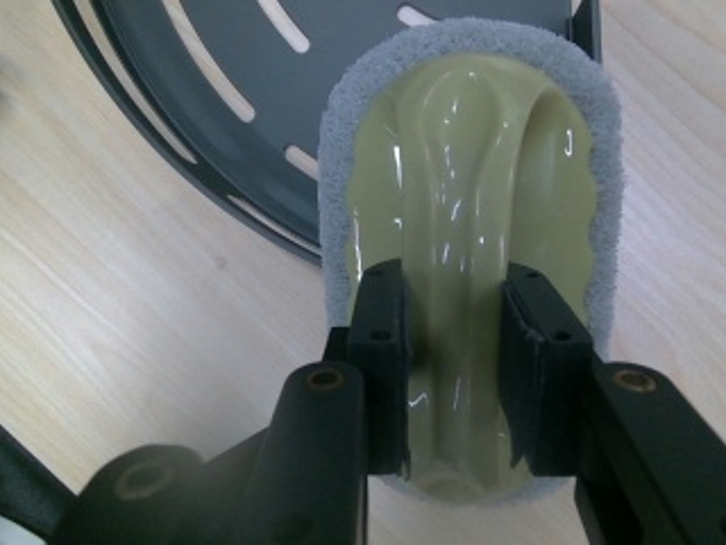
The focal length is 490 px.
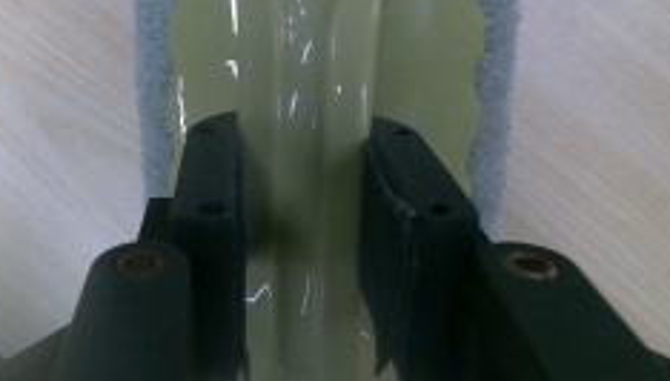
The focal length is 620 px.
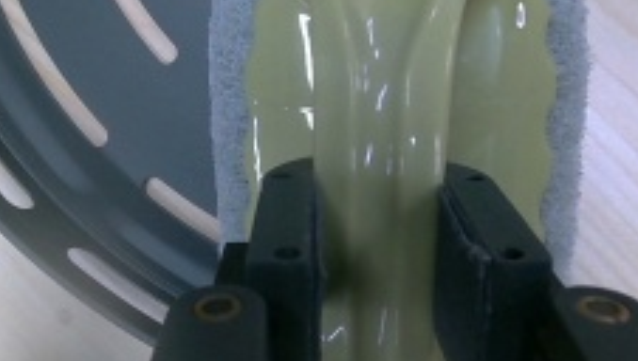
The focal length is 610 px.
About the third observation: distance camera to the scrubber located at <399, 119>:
0.10m
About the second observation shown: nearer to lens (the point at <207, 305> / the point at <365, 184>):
the point at <207, 305>
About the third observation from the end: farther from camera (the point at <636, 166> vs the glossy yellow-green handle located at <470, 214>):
the point at <636, 166>
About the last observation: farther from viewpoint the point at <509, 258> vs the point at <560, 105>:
the point at <560, 105>
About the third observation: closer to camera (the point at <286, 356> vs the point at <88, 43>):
the point at <286, 356>
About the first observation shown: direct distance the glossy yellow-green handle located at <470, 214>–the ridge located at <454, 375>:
0.03m
